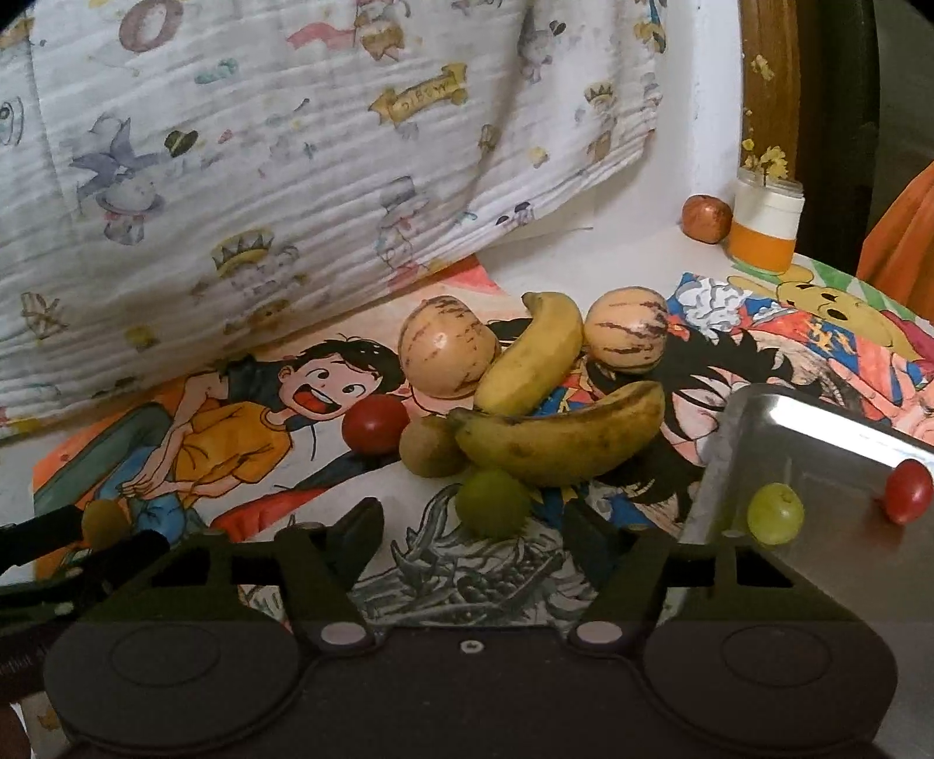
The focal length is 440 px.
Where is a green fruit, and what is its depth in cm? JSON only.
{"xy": [492, 503], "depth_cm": 15.6}
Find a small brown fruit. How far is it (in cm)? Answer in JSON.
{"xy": [428, 446], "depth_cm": 17.7}
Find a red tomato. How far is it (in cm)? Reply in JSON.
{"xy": [374, 424], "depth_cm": 19.1}
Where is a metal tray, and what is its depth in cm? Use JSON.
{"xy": [817, 444], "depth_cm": 18.2}
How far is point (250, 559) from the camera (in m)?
0.08
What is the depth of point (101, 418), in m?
0.21
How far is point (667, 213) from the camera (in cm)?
47.1
